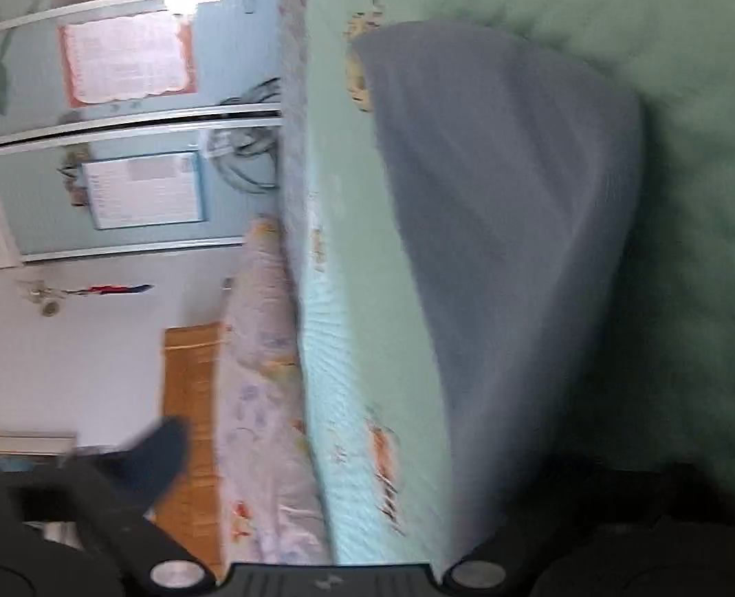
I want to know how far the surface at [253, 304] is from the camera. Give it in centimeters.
148
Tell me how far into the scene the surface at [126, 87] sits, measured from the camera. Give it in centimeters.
210
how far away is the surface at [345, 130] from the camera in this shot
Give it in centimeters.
48
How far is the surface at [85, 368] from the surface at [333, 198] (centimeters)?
195
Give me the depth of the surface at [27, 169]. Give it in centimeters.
221
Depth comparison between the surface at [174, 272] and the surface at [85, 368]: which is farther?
surface at [174, 272]
